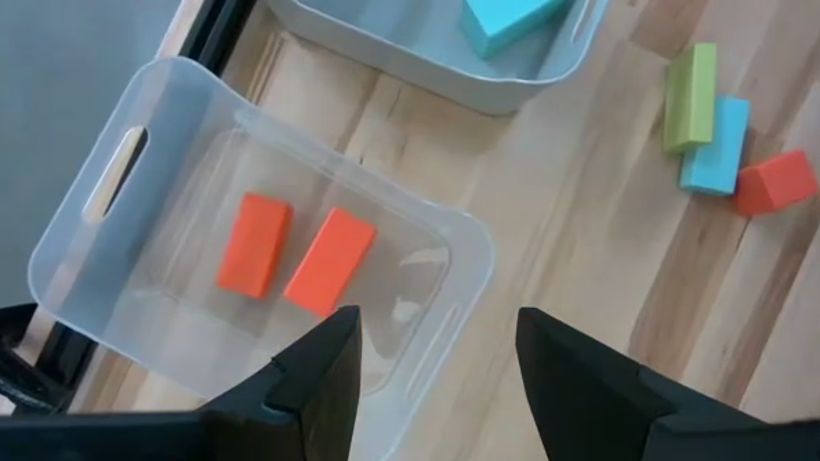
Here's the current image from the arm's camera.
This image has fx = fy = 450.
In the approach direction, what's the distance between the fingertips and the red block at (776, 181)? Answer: 7 inches
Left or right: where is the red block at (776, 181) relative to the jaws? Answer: right
